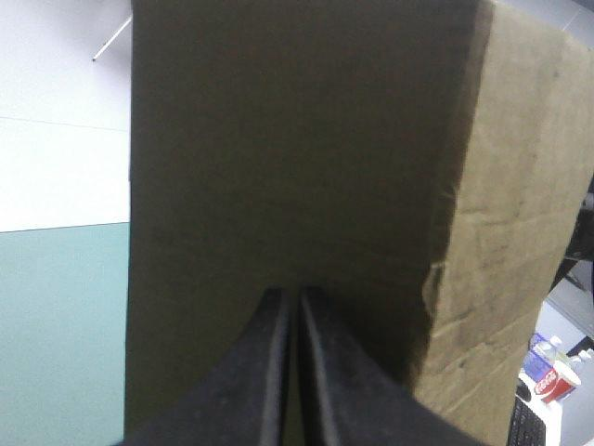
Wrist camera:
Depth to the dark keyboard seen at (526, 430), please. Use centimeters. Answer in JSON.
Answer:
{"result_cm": 101.4}
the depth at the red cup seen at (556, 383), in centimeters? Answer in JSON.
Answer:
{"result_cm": 124.5}
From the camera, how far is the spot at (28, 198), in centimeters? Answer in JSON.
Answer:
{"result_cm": 196.6}
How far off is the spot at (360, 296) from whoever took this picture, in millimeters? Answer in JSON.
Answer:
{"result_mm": 112}
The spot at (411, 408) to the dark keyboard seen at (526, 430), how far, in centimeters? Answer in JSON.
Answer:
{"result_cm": 116.8}
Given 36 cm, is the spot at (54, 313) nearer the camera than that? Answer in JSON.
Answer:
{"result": false}
